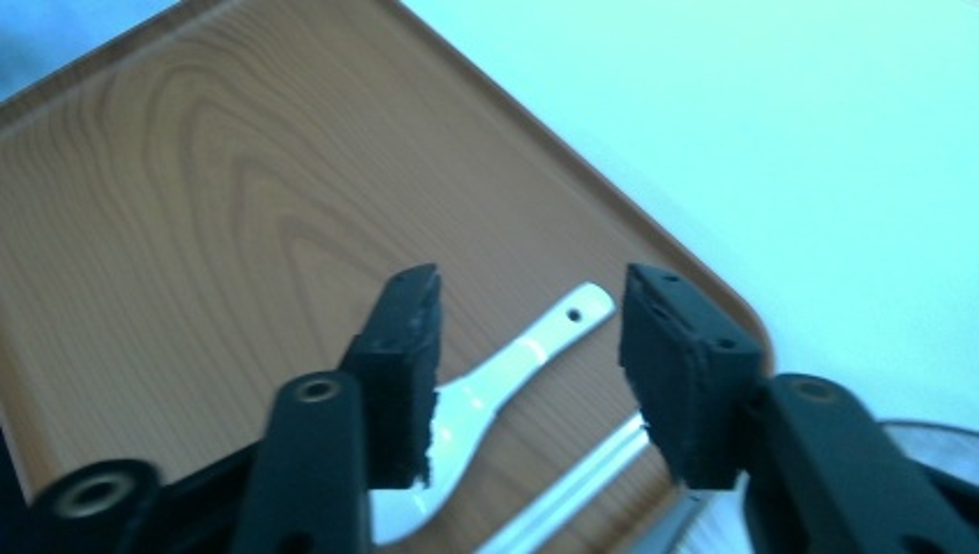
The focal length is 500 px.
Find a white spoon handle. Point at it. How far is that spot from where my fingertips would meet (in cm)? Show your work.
Where the fingertips would meet: at (528, 305), depth ≈ 11.2 cm
White spoon handle: at (490, 384), depth ≈ 19.2 cm
Ahead = object depth − fingertip depth = 19.2 − 11.2 = 8.0 cm
Right of the fingertips ≈ -0.8 cm
Down from the fingertips ≈ 3.5 cm
Distance = √(ahead² + right² + down²) = √(8.0² + (-0.8)² + 3.5²) = 8.8 cm
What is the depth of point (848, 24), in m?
0.268
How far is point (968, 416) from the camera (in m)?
0.187
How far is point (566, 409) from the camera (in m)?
0.198
